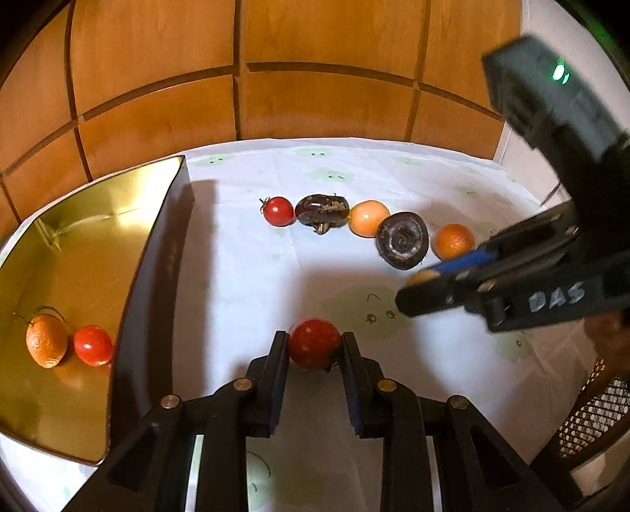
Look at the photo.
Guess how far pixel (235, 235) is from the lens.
In camera coordinates, pixel (235, 235) has a depth of 20.8 centimetres.

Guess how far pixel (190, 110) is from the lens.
In camera coordinates, pixel (190, 110) has a depth of 35.0 centimetres.

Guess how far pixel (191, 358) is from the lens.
In camera coordinates, pixel (191, 358) has a depth of 12.6 centimetres.

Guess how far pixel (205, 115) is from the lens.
In camera coordinates, pixel (205, 115) has a depth of 36.7 centimetres.

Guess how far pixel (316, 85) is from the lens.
In camera coordinates, pixel (316, 85) has a depth of 37.6 centimetres.

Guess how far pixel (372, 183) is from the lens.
In camera coordinates, pixel (372, 183) has a depth of 30.1 centimetres.

